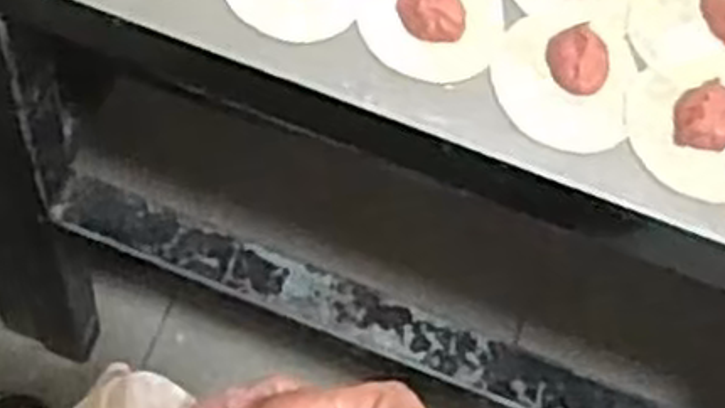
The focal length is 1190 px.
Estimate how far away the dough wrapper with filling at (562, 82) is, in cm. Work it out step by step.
Opposite edges: (488, 71), (636, 71)
Physical size ≈ 7.9 cm
Apparent size = 636 - 488 = 148 px
Depth = focal length · physical size / apparent size = 1190 · 7.9 / 148 = 63.5 cm
